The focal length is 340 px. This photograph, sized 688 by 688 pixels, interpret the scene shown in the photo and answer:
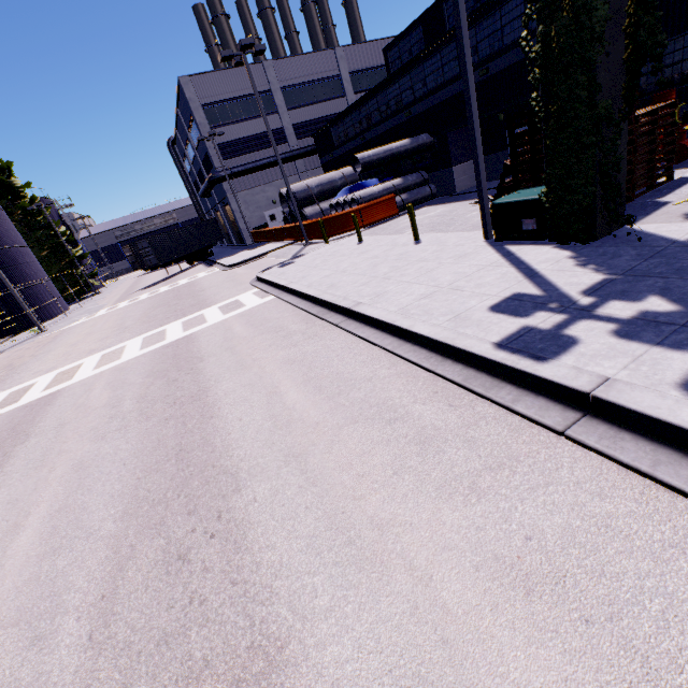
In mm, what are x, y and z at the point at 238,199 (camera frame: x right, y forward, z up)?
(-10716, 34812, 14632)

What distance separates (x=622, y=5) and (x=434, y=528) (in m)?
8.33

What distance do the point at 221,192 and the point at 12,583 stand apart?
39.3 metres

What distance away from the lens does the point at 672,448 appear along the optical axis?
274 cm

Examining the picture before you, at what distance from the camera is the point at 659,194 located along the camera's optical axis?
8438 millimetres

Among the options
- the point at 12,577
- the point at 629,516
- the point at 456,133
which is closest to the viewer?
the point at 629,516

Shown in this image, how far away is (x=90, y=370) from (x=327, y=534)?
35.4 ft

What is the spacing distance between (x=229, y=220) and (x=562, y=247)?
40.9 meters

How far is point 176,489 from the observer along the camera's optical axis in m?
4.26

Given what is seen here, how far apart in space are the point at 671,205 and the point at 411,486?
8716 millimetres

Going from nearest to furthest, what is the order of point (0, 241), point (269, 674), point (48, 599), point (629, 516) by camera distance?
1. point (269, 674)
2. point (629, 516)
3. point (48, 599)
4. point (0, 241)

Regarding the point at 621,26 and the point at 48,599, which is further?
the point at 621,26

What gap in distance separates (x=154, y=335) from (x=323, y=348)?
837 cm

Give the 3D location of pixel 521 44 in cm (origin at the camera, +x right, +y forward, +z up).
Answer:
(326, 631, 549)

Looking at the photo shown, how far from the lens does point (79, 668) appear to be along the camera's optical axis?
8.80ft

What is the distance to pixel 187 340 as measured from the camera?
10.4 meters

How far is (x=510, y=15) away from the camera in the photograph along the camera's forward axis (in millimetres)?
14914

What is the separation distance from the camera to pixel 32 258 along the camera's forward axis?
2967 cm

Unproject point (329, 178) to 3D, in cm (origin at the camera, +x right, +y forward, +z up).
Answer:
(-111, 2634, 1264)

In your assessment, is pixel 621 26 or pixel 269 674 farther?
pixel 621 26

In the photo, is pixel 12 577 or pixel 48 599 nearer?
pixel 48 599

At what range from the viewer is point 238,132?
33531 millimetres

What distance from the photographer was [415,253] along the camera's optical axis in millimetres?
10336
